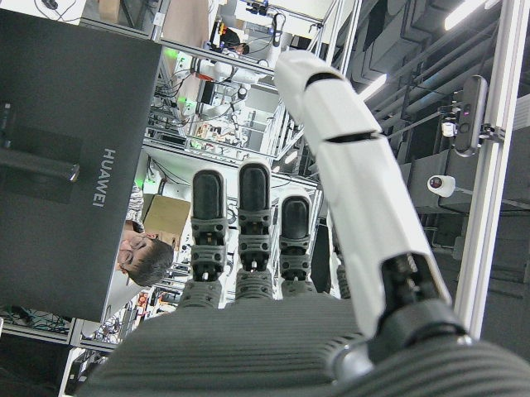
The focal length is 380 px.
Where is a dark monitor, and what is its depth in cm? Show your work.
Position in the image: (78, 84)
Edges: (25, 306), (81, 27)
Apparent size = sqrt((81 - 25)**2 + (306 - 27)**2) = 285 px
Actual size ~ 51.2 cm
Depth = focal length * actual size / apparent size = 380 * 51.2 / 285 = 68.3 cm
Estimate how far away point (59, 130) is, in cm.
68.5
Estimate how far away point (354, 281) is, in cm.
9.6
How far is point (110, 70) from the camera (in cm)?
69.2
